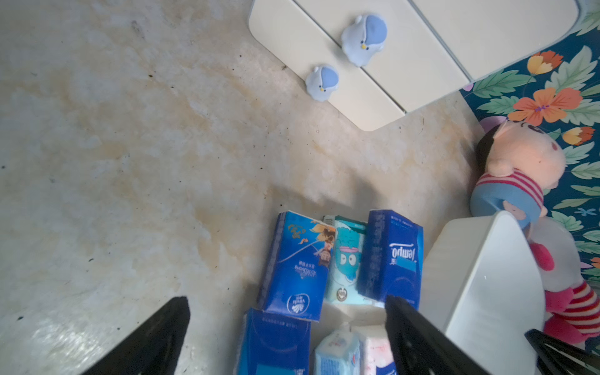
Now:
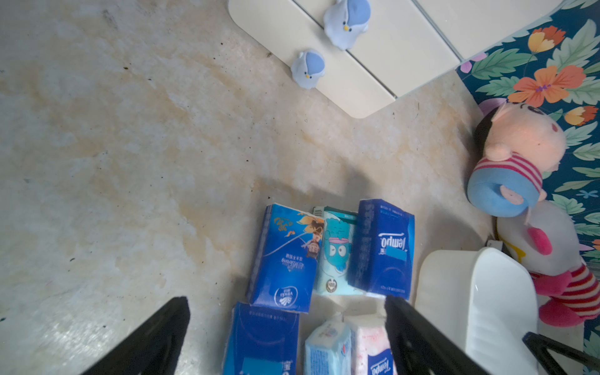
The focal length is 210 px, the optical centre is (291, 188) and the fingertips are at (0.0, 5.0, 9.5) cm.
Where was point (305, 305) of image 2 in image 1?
[316, 313]
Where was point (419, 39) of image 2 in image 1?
[431, 60]
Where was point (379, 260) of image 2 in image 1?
[390, 270]
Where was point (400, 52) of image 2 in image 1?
[413, 70]
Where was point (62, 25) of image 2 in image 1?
[93, 33]
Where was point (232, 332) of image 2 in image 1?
[244, 338]
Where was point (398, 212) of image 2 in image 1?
[407, 223]
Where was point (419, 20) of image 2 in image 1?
[433, 42]
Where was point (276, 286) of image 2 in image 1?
[288, 293]
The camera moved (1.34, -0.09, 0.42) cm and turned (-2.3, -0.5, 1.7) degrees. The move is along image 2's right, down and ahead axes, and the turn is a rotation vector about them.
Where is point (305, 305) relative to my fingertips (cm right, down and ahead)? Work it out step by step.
Same point in image 1: (316, 313)
Lens distortion: small
Without the rotation = (316, 313) rotated by (2.3, 0.5, -1.7) degrees = (321, 301)
Disparity in x = 321 - 305 = 16 px
Pixels from centre = 321 - 291 = 30 px
Depth = (focal length * move right - pixels from centre * move ahead) / disparity = (210 * 1.34 - 30 * 0.42) / 16 = (281.4 - 12.6) / 16 = 268.8 / 16 = 16.8 cm
Right of the camera ≈ 1.2 cm
Down from the camera ≈ 8.8 cm
From the fingertips = (right, down, depth) - fingertips = (1.2, 8.8, 16.8) - (0.0, 5.0, 9.5) = (1.2, 3.8, 7.3) cm
Would the fingertips close on that exact spot? no
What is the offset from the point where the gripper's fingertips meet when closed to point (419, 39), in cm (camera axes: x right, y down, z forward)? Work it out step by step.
Same point in image 1: (431, 60)
Lens distortion: small
Without the rotation = (431, 60) rotated by (2.3, 0.5, -1.7) degrees = (433, 43)
Disparity in x = 433 - 419 = 14 px
Pixels from centre = 433 - 291 = 142 px
Depth = (focal length * move right - pixels from centre * move ahead) / disparity = (210 * 1.34 - 142 * 0.42) / 14 = (281.4 - 59.64) / 14 = 221.76 / 14 = 15.8 cm
Right of the camera ≈ 9.7 cm
Down from the camera ≈ -10.6 cm
From the fingertips = (right, down, depth) - fingertips = (9.7, -10.6, 15.8) - (0.0, 5.0, 9.5) = (9.7, -15.6, 6.3) cm
Would the fingertips close on that exact spot? no
